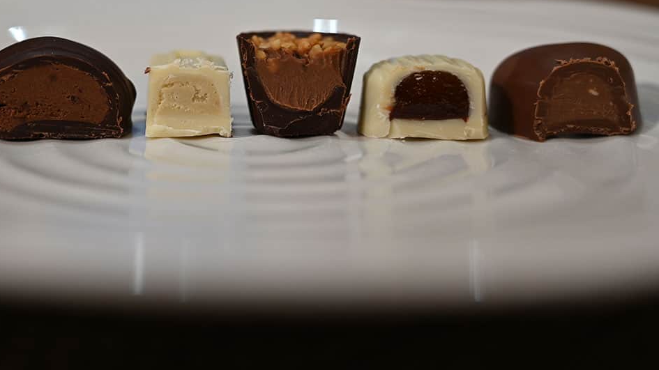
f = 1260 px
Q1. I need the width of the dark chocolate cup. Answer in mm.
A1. 21

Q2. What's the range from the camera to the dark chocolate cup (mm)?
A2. 243

